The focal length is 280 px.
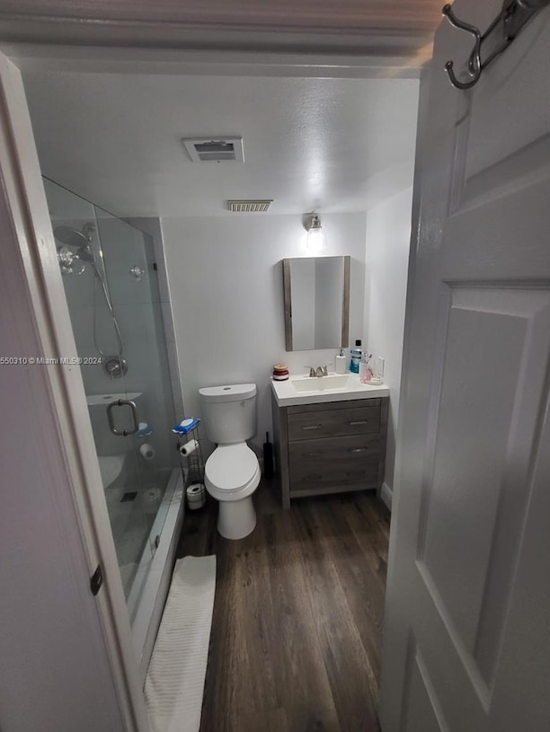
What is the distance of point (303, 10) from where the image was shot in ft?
1.39

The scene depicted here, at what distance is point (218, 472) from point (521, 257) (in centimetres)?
175

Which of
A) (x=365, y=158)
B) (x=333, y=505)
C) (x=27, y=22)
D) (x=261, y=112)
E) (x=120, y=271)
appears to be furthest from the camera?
(x=333, y=505)

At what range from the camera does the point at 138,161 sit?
1.07 metres

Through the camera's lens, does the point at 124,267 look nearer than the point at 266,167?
No

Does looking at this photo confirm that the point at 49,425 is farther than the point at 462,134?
Yes

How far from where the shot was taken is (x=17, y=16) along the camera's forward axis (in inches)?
15.6

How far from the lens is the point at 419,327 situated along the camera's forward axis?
0.60 m

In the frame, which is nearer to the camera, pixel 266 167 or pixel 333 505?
pixel 266 167

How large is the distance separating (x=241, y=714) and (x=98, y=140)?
2.13 metres

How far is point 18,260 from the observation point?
1.58 feet

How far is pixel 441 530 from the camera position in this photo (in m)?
0.55

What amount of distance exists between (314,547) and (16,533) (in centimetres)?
157

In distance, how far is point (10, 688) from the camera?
0.65 meters

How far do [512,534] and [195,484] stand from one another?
209cm

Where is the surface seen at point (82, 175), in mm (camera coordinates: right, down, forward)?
(-843, -834, 1179)

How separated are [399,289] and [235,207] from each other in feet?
3.71

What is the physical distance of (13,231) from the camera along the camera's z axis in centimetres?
47

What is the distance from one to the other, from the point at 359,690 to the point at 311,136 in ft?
6.87

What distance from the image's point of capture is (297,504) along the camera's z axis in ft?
6.73

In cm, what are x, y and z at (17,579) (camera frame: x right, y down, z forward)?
(-56, 46, 60)

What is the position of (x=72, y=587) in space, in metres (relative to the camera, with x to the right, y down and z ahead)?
(-0.46, 0.51, 0.63)

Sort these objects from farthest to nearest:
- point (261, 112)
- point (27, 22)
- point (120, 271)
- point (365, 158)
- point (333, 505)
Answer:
point (333, 505) → point (120, 271) → point (365, 158) → point (261, 112) → point (27, 22)
